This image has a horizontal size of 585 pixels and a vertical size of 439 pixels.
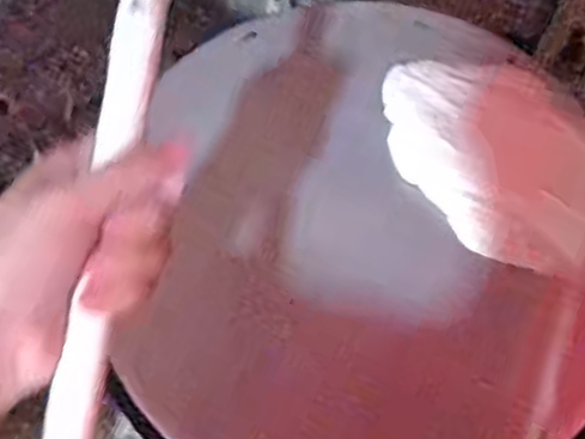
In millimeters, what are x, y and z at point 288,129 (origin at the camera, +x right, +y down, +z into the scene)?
(-3, -64, 608)

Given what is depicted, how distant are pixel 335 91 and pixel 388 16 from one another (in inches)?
3.59

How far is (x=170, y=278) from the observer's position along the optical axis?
0.576m

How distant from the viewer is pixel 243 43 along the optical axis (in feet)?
2.095

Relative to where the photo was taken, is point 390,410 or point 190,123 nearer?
point 390,410

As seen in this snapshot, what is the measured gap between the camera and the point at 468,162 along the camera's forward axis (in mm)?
592

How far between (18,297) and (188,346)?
0.860 feet

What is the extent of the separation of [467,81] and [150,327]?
0.285 metres

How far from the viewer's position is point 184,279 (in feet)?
1.897

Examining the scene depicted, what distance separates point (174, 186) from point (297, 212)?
0.812 feet

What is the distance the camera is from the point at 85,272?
1.098 ft

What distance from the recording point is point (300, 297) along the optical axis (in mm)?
585

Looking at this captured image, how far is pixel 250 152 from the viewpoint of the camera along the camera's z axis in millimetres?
602

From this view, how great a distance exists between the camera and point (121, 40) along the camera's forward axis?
1.219ft

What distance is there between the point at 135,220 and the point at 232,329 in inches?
9.70

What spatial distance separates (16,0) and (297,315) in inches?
34.86

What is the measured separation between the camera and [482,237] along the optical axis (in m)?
0.571

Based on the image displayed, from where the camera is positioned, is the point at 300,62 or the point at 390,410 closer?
the point at 390,410

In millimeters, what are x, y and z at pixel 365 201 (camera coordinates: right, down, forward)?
(51, -12, 597)

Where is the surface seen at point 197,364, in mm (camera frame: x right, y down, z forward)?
(-64, 97, 568)
